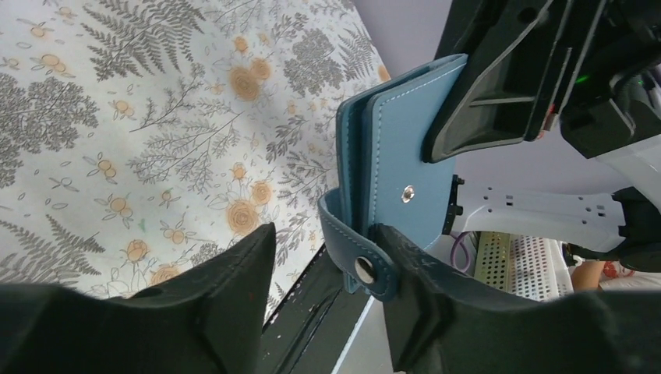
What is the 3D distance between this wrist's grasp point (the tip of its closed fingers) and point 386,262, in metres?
0.044

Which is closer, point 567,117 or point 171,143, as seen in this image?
point 567,117

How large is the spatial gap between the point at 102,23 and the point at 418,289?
15.08 inches

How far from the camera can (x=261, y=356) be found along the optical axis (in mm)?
369

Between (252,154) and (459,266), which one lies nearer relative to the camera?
(252,154)

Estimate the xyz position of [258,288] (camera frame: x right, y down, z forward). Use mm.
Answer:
(-24, 32, 109)

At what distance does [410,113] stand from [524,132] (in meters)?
0.091

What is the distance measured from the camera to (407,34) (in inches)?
26.47

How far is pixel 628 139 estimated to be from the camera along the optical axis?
251mm

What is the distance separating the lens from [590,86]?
0.242m

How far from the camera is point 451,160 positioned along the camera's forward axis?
7.12 inches

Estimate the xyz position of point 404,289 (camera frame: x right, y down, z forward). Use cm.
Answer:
(2.0, 2.8, 9.3)

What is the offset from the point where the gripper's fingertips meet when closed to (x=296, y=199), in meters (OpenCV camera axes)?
(-0.046, -0.007, 0.306)

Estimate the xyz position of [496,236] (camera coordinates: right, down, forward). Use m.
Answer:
(0.431, 0.121, 0.877)

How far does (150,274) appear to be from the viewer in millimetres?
305

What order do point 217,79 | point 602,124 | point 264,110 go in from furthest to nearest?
point 264,110 > point 217,79 > point 602,124

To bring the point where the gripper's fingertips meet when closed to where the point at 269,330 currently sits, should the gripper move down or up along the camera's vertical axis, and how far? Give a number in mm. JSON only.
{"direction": "down", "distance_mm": 143}

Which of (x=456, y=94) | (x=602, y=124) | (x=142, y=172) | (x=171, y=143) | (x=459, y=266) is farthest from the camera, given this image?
(x=459, y=266)

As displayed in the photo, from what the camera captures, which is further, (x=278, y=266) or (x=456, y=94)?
(x=278, y=266)

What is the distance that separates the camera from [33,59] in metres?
0.273

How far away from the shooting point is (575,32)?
0.171 meters

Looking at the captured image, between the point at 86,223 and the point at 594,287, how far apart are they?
5.248 ft

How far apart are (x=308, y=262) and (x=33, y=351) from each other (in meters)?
0.425

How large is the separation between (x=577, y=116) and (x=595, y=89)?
0.068 ft

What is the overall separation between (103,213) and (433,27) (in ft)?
2.062

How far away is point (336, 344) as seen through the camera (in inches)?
17.76

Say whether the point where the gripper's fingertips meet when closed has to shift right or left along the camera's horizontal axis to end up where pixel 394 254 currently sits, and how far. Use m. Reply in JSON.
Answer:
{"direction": "right", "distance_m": 0.022}
